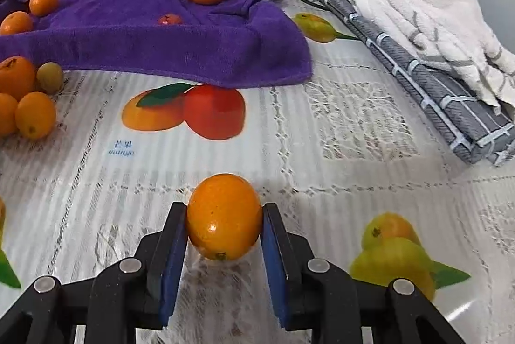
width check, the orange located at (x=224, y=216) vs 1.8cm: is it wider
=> Yes.
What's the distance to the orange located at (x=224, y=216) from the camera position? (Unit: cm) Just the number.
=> 10.1
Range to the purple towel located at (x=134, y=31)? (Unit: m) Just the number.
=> 0.196
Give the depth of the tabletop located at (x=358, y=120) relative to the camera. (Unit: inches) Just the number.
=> 7.5
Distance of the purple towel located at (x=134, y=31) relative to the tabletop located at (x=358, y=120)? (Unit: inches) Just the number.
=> 6.9
